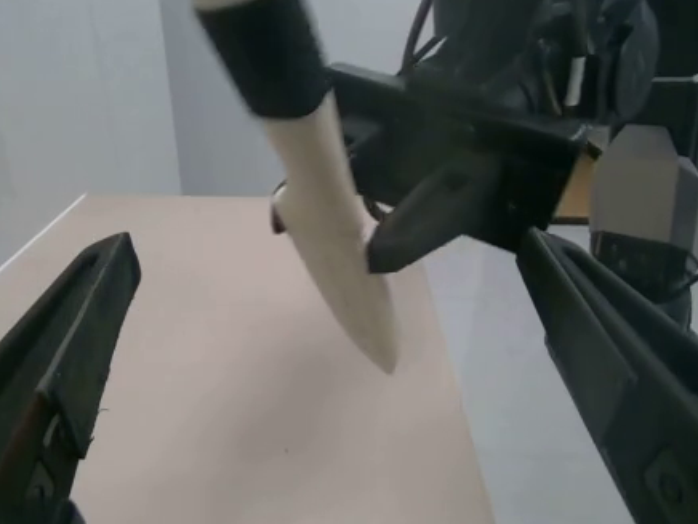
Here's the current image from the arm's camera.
Quick one: depth of pixel (433, 401), in m? Answer in a sentence.
Answer: The estimated depth of pixel (433, 401) from the camera is 0.516 m.
What's the distance from my viewpoint to pixel (108, 465), in m? Answer in a sentence.
Answer: From the viewpoint of this photo, pixel (108, 465) is 0.398 m away.
How far away does pixel (388, 140) sit from the point where this was shot, in m? Answer in a sentence.
Answer: The picture puts pixel (388, 140) at a depth of 0.250 m.
If I'm looking through this camera, how far away is pixel (149, 372), in m? Answer in a sentence.
Answer: From where the picture was taken, pixel (149, 372) is about 0.500 m away.
From where this photo was taken, how far away is pixel (330, 380), in m? Answer in a sentence.
Answer: The scene depth at pixel (330, 380) is 0.522 m.
